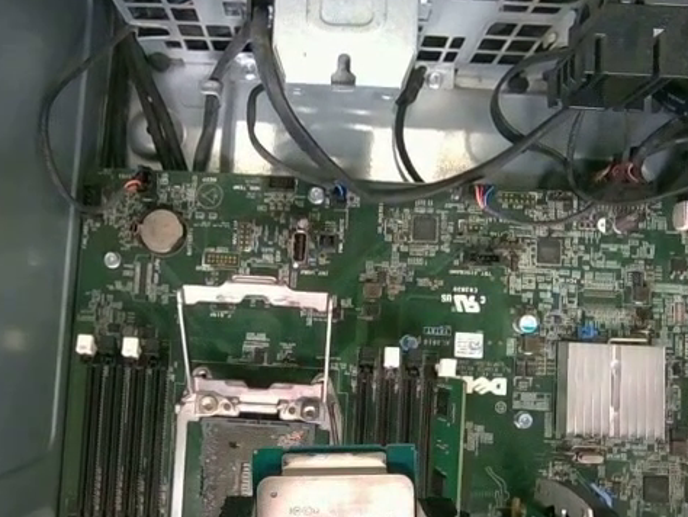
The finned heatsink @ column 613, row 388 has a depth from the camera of 0.26 meters.
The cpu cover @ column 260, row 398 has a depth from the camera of 0.25 meters.
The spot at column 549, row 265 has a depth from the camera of 0.28 meters.
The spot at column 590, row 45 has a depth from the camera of 0.21 meters.
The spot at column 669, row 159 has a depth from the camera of 0.29 meters.
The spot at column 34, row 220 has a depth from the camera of 0.23 meters.
